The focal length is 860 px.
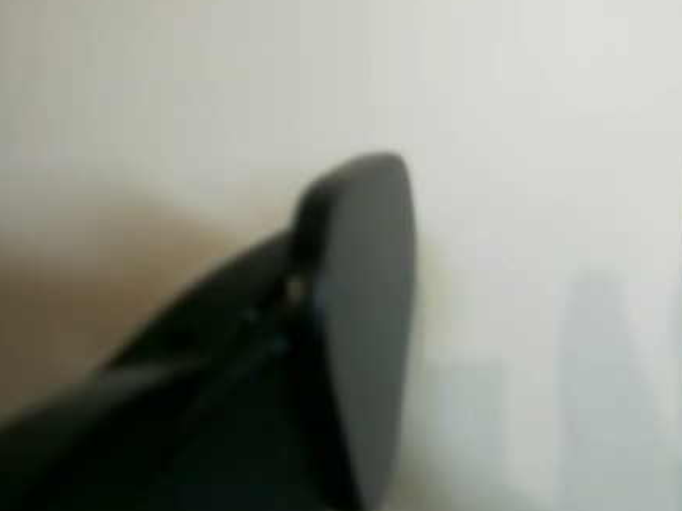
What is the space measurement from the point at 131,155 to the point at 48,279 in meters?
0.06

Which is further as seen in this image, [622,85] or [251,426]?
[622,85]

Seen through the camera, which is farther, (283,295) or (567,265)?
(567,265)

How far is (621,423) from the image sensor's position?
0.21 metres

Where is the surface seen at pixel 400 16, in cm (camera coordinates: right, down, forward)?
(1.6, -6.2, 22.7)

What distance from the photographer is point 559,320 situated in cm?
21.2

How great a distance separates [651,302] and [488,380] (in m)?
0.05

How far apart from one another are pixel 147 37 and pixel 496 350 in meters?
0.14

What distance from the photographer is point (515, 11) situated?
20.9 centimetres

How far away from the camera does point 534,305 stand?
0.21 m

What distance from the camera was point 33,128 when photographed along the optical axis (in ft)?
0.99

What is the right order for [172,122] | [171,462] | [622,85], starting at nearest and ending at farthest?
[171,462], [622,85], [172,122]

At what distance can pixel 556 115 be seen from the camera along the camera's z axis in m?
0.21

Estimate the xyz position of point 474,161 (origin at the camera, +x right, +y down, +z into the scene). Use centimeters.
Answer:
(3.4, -2.4, 22.0)

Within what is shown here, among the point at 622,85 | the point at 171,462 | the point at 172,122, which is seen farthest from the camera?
the point at 172,122

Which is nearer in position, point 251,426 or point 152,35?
point 251,426

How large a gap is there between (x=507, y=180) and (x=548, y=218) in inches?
0.57

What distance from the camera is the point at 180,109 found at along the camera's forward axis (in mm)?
269

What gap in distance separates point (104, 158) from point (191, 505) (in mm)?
219

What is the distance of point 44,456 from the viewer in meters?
0.07

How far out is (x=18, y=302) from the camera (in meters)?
0.32

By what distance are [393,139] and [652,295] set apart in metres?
0.08

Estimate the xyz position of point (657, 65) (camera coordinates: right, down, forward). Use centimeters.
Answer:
(7.4, -4.5, 19.1)
